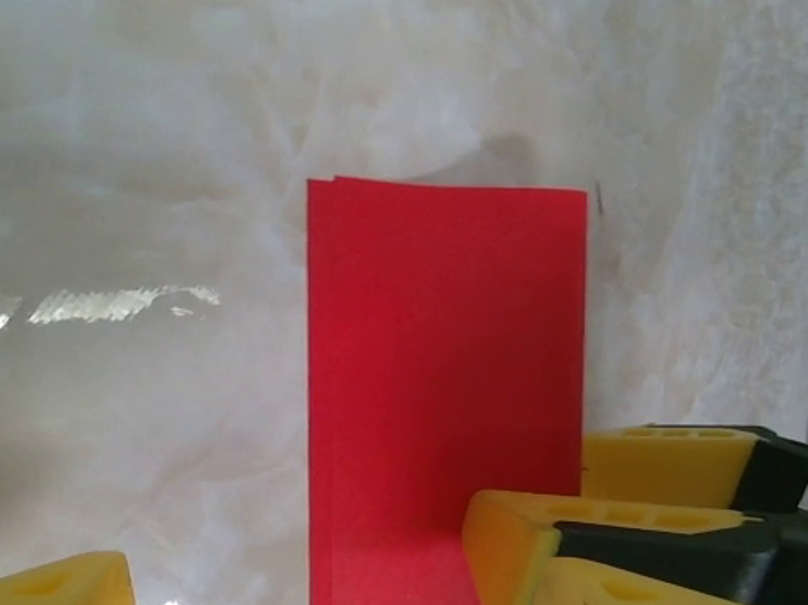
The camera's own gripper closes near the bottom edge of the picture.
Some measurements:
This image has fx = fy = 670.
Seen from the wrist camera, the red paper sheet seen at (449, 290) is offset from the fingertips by 2.8cm right.
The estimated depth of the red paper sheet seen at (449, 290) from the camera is 16.8cm.
